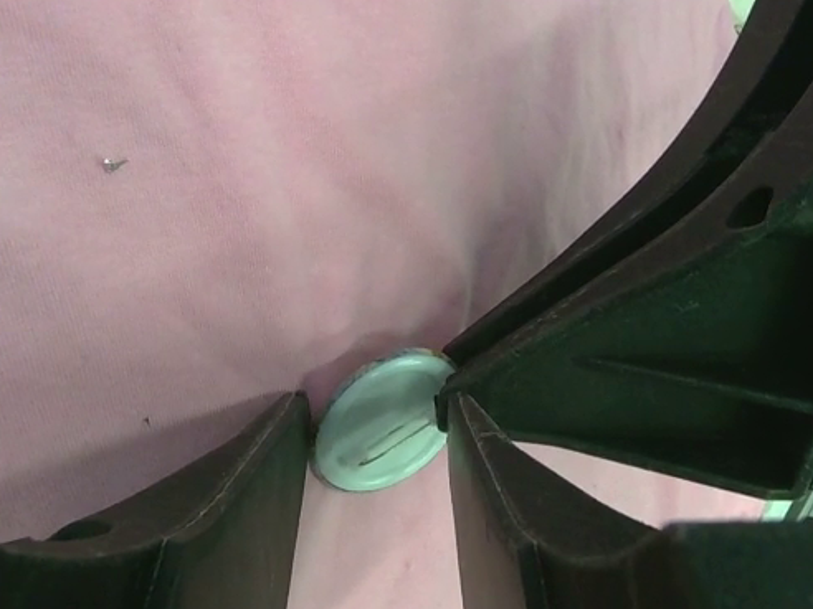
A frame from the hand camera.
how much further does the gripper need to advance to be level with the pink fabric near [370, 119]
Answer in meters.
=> around 0.054 m
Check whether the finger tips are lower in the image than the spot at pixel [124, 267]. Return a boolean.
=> true
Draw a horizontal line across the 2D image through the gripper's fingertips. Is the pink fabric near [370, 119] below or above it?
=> above
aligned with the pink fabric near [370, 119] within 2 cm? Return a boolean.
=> false
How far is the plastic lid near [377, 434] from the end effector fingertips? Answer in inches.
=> around 0.5 in
